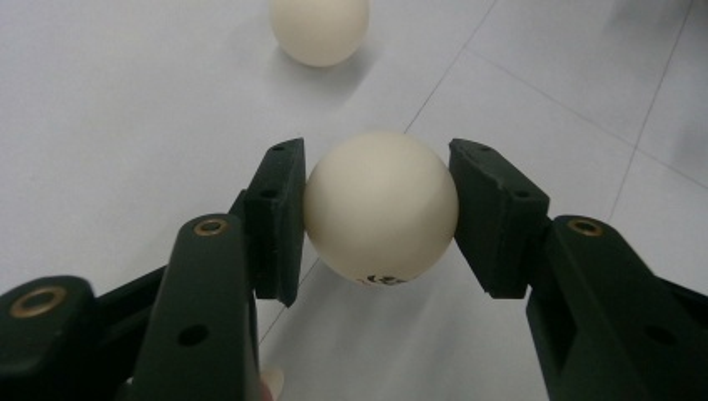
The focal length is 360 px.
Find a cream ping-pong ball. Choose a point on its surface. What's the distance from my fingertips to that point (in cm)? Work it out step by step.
Where the fingertips would meet: at (369, 184), depth ≈ 10.8 cm
Cream ping-pong ball: at (379, 211), depth ≈ 7.5 cm
Forward = object depth − fingertip depth = 7.5 − 10.8 = -3.3 cm
Right of the fingertips ≈ 0.1 cm
Down from the fingertips ≈ 0.7 cm
Total distance = √(forward² + right² + down²) = √((-3.3)² + 0.1² + 0.7²) = 3.4 cm
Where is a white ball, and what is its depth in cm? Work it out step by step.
Location: (318, 27)
Edge pixels: (274, 33), (364, 33)
Apparent size = 364 − 274 = 90 px
Real size ≈ 3.5 cm
Distance from the camera = focal length × real size ÷ apparent size = 360 × 3.5 ÷ 90 = 14.0 cm
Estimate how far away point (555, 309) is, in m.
0.072
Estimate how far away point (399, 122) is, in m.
0.156
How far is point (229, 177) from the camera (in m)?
0.137
